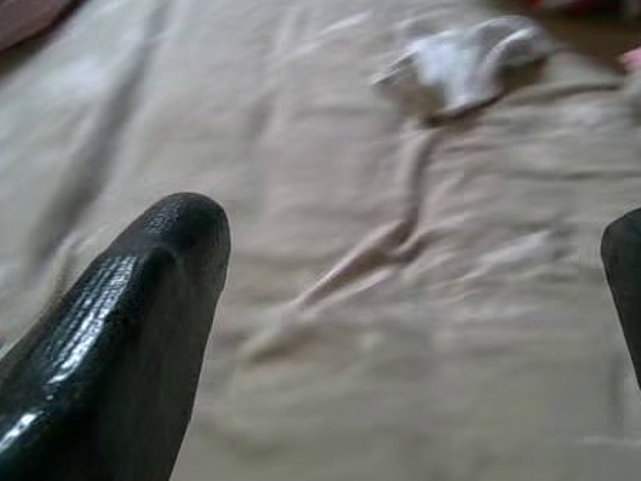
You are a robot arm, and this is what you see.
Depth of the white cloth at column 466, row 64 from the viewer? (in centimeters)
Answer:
Approximately 52.8 cm.
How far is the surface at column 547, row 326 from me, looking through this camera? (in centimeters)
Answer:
Approximately 36.9 cm.
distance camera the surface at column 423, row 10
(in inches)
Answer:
Approximately 23.9 in.
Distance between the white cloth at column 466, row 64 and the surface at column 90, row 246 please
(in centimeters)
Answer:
Approximately 36.2 cm.
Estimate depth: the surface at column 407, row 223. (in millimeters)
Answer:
Approximately 432 mm.
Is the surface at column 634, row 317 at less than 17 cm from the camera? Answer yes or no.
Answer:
Yes.
